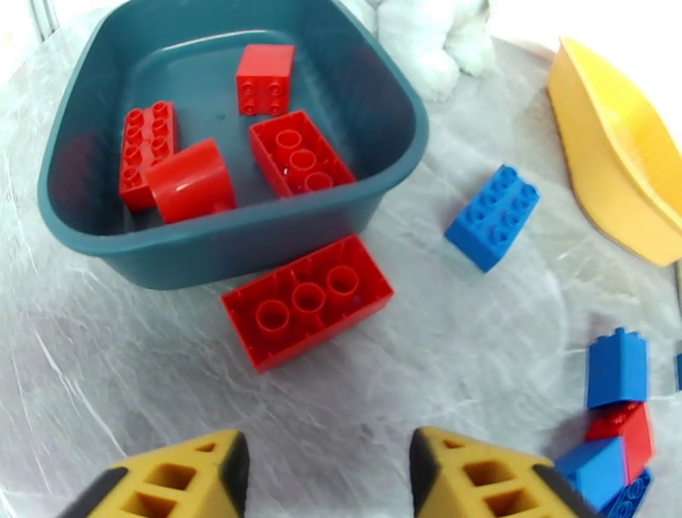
Depth order question: does pixel (342, 458) come after pixel (491, 155) going away from the camera?
no
How far back from the lens is pixel (160, 308)? Report lengths in inches.
6.0in
Hey, which is nearer the camera, pixel (546, 17) or pixel (575, 221)?
pixel (575, 221)
Estimate the distance between the camera and pixel (401, 187). Report lengths in inches.
7.8in
How much distance lies between pixel (208, 209) and pixel (401, 187), point to point? Report lengths in inches.
4.3in
How far is pixel (208, 209) from where the picture was taken? Report lengths in inches.
5.5in
Measure pixel (342, 458) to pixel (546, 17), straight line. Report lengths in inches.
18.9in
